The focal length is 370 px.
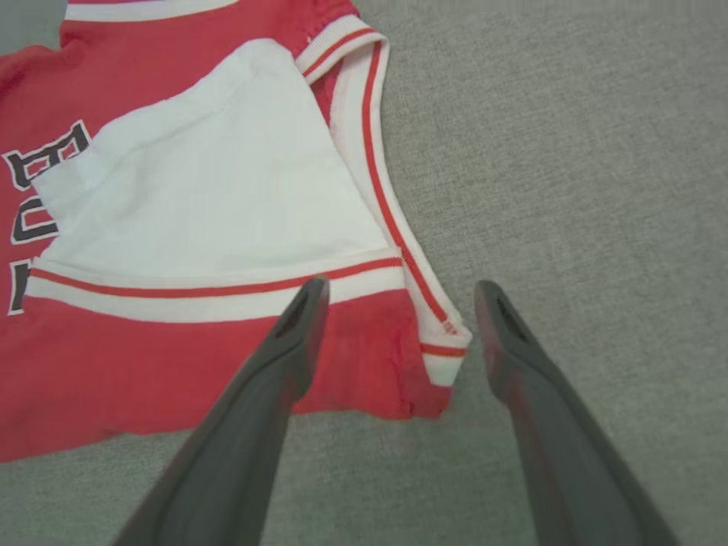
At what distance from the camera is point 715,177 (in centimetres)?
12.1

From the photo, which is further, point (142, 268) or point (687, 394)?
point (142, 268)

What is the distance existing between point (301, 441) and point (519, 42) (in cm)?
18.9

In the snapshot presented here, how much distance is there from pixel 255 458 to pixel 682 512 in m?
0.14

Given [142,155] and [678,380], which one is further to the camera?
[142,155]

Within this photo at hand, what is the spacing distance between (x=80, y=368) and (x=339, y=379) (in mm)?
112

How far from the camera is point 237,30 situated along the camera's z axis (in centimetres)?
18.3

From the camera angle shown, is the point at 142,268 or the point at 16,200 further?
the point at 16,200

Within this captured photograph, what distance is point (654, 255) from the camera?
12.2 cm

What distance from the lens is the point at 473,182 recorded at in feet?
0.47

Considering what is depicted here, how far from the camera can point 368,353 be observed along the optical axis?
0.14m

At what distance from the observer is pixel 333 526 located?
138 mm

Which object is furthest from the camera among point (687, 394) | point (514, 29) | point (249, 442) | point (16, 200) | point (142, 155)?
point (16, 200)

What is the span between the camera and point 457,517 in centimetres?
12.7

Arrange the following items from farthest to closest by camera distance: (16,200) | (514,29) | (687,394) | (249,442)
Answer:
(16,200) → (514,29) → (687,394) → (249,442)

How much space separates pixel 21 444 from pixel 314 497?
0.443ft

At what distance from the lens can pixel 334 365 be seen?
0.14 meters

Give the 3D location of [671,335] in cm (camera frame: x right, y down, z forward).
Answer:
(10.7, 2.2, 11.6)

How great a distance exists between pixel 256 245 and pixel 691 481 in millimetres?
180

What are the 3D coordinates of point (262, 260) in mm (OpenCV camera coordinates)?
(-41, -5, 156)

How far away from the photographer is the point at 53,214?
0.19m

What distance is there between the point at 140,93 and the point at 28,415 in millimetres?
157

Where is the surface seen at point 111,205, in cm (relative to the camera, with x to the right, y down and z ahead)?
(-11.4, -3.1, 17.8)
